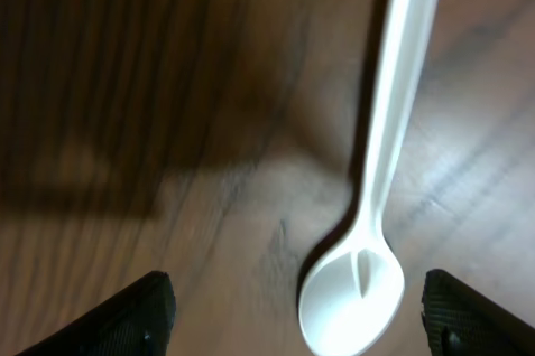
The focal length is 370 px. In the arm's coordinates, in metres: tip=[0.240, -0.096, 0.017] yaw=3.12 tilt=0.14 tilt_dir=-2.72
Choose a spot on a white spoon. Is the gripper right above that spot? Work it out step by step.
White spoon: pixel (353, 286)
Where the gripper would land: (280, 236)
Gap right in the picture ≈ 0.027 m
Gap up in the picture ≈ -0.022 m
Picture right, in the arm's axes = (cos(yaw), sin(yaw)) = (cos(3.12), sin(3.12)) = (-1.000, 0.022)
Picture up, in the arm's axes = (-sin(yaw), cos(yaw)) = (-0.022, -1.000)
Move = gap right × picture right + gap up × picture up = 0.027 × (-1.000, 0.022) + (-0.022) × (-0.022, -1.000) = (-0.027, 0.023) m
Goal = tip + move = (0.240, -0.096) + (-0.027, 0.023) = (0.213, -0.073) m
Distance to move = √((-0.027)² + 0.023²) = 0.035 m
Lined up (within 0.02 m)? 0.035 ≥ 0.02, so no
